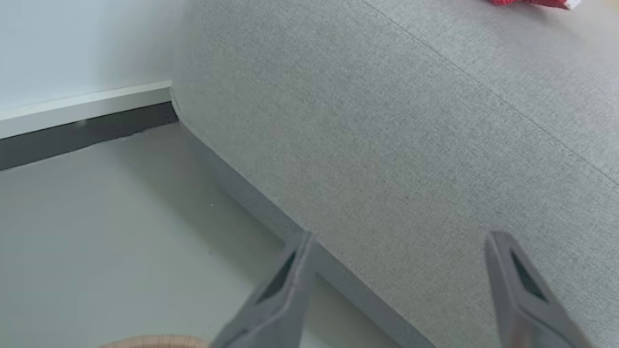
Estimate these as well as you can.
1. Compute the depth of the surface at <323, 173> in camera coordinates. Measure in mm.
Close to 403 mm.
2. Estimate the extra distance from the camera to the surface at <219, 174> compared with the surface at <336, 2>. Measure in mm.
About 142 mm further away.
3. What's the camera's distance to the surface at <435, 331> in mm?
365 mm from the camera.
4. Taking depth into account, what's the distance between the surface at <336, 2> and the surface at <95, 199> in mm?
Approximately 349 mm.
